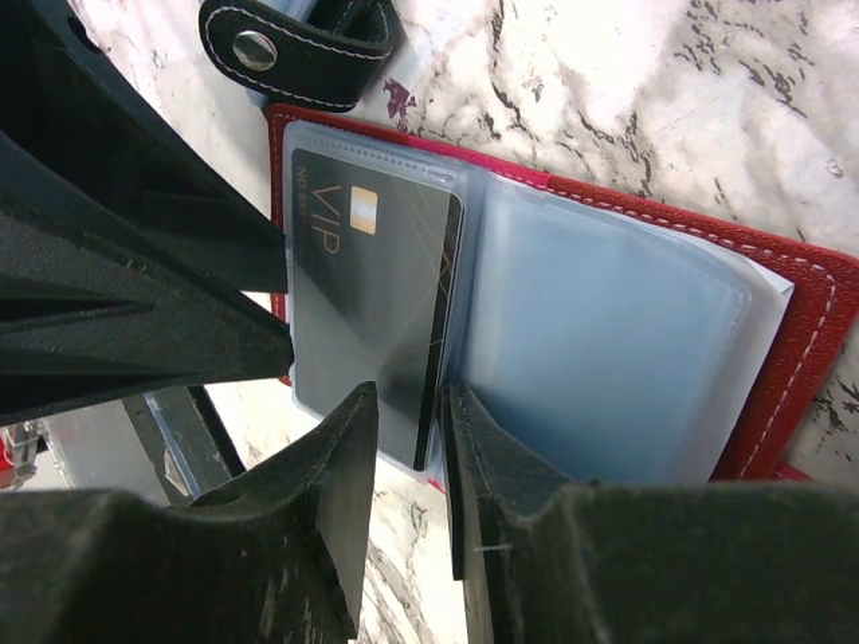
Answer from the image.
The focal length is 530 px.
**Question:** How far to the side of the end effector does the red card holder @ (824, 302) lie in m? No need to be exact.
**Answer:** 0.07 right

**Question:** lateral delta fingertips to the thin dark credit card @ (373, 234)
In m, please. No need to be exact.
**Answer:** 0.01 left

